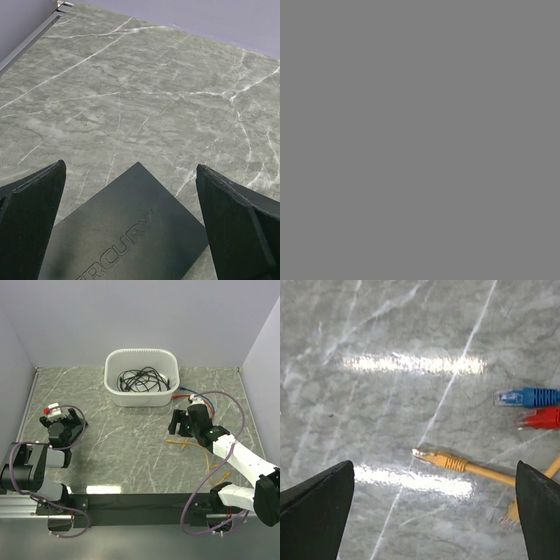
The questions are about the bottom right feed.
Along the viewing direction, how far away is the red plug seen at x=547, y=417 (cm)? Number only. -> 20.2
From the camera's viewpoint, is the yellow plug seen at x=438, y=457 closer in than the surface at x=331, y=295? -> yep
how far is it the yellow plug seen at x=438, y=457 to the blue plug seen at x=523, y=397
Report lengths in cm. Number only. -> 7.6
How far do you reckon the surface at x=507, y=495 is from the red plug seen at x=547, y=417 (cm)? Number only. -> 6.7
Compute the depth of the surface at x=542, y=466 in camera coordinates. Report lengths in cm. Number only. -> 22.0
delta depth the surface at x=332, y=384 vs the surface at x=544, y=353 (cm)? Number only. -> 6.7
